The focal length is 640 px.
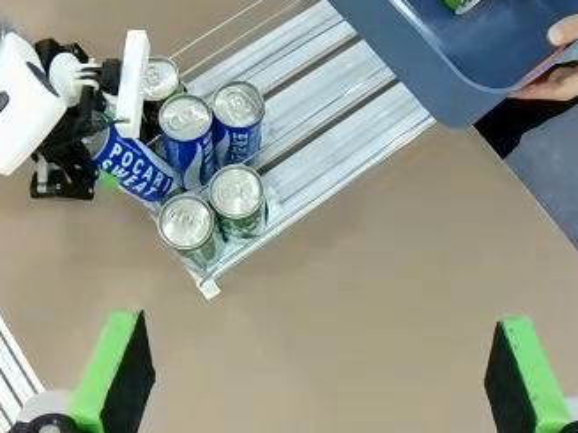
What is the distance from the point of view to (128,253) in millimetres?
717

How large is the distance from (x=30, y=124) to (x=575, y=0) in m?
0.52

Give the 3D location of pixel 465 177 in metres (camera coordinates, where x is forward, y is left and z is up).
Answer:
(0.742, -0.211, 0.045)

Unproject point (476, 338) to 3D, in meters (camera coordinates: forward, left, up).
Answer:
(0.698, -0.212, -0.142)

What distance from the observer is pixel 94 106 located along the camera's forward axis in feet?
1.47

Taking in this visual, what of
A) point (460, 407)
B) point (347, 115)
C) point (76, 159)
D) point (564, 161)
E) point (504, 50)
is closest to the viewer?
point (76, 159)

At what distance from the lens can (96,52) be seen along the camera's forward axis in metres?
0.78

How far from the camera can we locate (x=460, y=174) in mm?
742

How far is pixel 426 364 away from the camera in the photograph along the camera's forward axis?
691mm

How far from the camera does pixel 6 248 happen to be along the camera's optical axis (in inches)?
28.18

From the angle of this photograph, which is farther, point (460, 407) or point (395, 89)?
point (395, 89)

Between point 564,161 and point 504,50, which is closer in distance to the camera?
point 504,50

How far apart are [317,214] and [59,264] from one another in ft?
1.01

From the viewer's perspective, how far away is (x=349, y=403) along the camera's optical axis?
2.237 feet

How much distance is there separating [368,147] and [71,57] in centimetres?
39.8

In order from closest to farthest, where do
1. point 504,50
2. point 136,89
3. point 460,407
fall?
point 136,89 < point 504,50 < point 460,407

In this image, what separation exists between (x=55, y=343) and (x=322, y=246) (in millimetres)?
327

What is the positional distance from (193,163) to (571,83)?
0.38m

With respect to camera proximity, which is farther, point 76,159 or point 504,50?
point 504,50

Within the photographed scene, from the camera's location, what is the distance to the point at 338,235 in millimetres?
724

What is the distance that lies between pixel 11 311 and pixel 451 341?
50.9cm

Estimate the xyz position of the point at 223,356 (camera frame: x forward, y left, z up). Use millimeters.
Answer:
(692, 72, -155)

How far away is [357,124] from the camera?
74.9 cm
